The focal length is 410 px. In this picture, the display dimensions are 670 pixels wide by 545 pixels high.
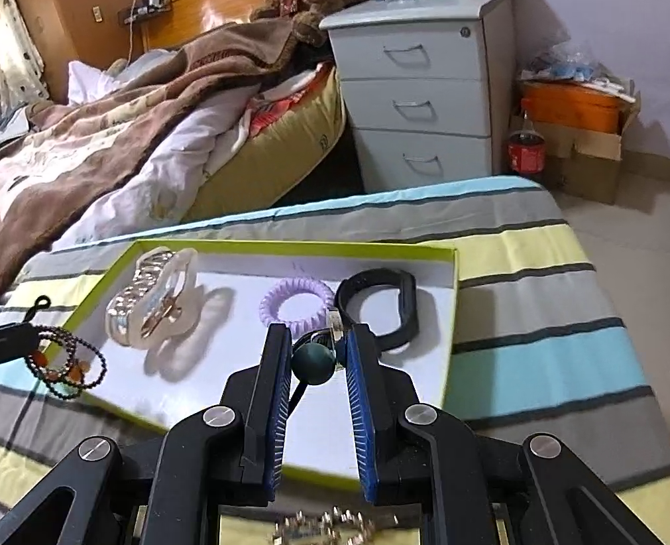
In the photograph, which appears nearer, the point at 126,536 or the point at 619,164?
the point at 126,536

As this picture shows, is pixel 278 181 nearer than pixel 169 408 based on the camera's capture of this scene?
No

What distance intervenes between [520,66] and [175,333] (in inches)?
47.64

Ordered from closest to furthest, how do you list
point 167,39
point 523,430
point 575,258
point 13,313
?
1. point 523,430
2. point 575,258
3. point 13,313
4. point 167,39

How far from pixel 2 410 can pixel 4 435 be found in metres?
0.030

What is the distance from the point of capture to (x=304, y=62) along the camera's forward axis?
1031 millimetres

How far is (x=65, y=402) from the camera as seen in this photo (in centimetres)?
25.4

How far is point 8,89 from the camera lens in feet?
5.924

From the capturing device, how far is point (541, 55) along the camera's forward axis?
98.1 cm

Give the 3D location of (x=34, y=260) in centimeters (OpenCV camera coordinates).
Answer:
(-48.3, -0.9, 52.8)

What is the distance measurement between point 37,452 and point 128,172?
652 mm

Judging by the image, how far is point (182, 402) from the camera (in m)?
0.240

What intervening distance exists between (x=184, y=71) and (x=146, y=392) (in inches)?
47.54

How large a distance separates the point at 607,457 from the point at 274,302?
0.234 meters

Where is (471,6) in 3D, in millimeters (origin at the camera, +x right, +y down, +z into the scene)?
(304, -559, 705)

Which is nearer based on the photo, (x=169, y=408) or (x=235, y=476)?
(x=235, y=476)

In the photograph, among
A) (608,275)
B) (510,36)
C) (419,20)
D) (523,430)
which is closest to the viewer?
(523,430)

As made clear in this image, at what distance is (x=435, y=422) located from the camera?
0.250ft

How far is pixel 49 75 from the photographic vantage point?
1.885 metres

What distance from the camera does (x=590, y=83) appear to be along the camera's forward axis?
0.876 m

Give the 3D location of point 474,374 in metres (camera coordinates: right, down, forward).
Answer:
(0.079, 0.058, 0.217)

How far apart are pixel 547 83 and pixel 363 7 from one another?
546mm

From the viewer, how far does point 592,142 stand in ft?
2.901
